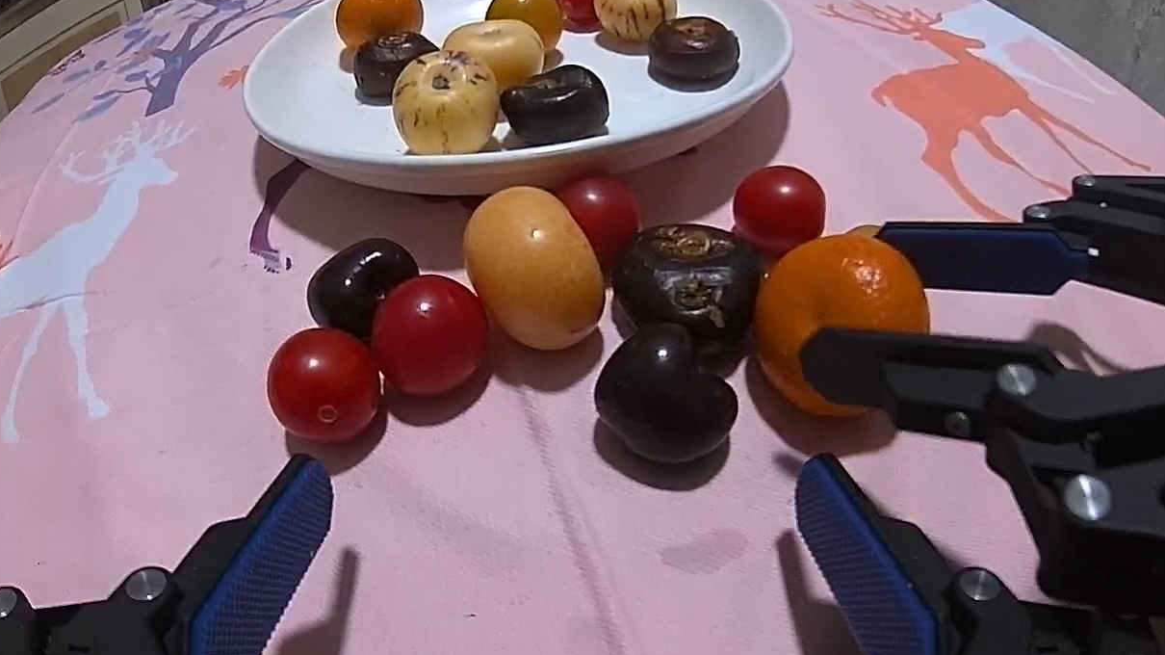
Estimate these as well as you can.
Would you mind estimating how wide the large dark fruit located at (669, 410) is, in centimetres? Approximately 2.4 centimetres.
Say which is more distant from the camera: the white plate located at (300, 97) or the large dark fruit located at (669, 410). The white plate.
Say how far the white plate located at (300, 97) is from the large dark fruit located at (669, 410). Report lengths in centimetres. Approximately 23.1 centimetres.
